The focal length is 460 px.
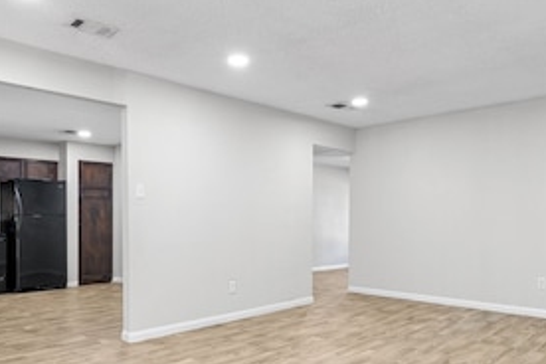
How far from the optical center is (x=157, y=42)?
143 inches

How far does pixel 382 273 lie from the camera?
6.51 metres

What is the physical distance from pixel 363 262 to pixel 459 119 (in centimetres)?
237

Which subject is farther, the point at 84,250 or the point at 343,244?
the point at 343,244

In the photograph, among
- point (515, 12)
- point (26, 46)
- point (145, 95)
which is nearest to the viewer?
point (515, 12)

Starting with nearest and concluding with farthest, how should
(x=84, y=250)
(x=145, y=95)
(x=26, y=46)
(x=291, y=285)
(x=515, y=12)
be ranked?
(x=515, y=12) < (x=26, y=46) < (x=145, y=95) < (x=291, y=285) < (x=84, y=250)

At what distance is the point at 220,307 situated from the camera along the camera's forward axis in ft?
16.2

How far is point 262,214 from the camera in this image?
5.54 meters

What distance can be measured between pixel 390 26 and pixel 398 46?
41 centimetres

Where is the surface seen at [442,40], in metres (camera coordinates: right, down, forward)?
(1.28, -1.05, 3.60)

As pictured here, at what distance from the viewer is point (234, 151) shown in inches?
208

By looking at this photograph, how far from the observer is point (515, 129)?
215 inches

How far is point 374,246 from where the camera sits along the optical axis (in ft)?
21.7

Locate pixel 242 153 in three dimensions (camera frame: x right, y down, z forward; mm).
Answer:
(-349, -297, 5362)

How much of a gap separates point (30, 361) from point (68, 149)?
5.00m

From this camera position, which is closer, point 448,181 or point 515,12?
point 515,12

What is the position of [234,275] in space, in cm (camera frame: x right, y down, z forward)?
(-43, 109, 514)

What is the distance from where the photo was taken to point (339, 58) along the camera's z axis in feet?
13.1

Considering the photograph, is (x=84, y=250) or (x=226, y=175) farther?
(x=84, y=250)

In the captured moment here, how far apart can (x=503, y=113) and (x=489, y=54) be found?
6.38ft

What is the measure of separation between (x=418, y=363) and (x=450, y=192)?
298cm

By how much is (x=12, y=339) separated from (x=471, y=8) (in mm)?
4668

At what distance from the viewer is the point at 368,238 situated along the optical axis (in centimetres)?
669
